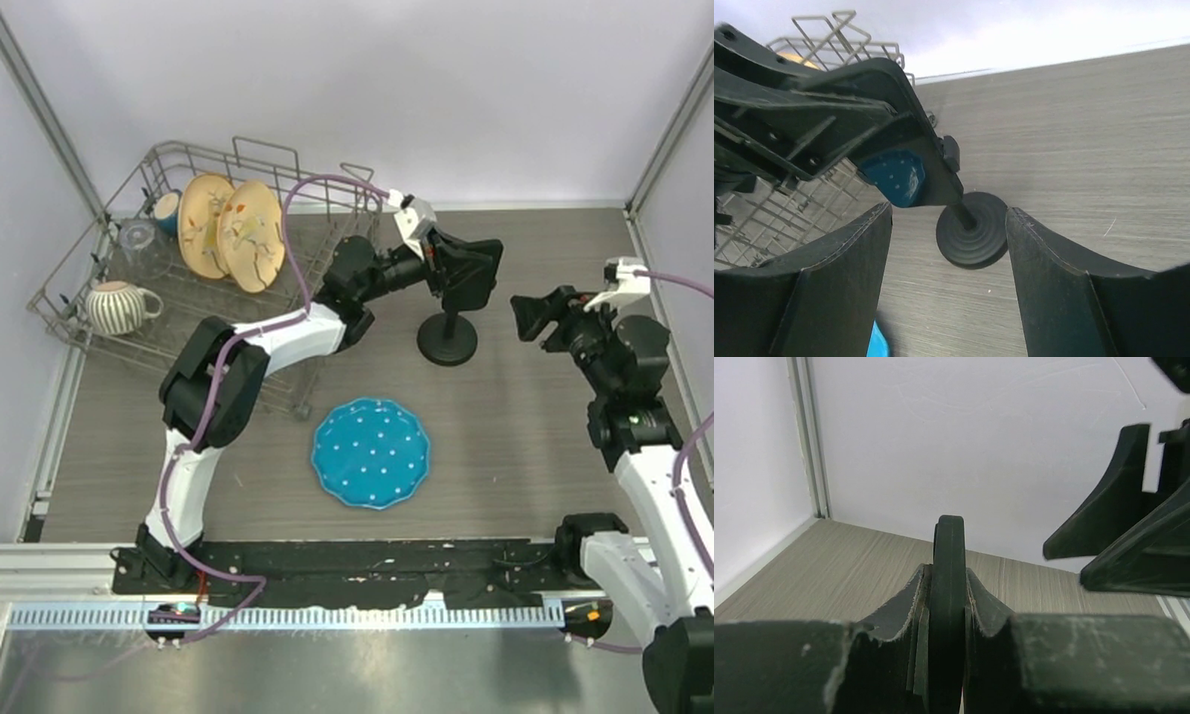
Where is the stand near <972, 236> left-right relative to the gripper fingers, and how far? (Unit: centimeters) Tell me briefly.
Probably 2.8cm to the right.
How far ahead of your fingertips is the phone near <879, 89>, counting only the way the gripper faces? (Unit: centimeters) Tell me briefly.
About 7.5cm.
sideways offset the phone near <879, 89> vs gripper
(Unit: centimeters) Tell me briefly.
Should be 4.3cm to the left.
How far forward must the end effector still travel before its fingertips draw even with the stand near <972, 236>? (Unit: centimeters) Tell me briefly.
About 10.8cm along the axis.
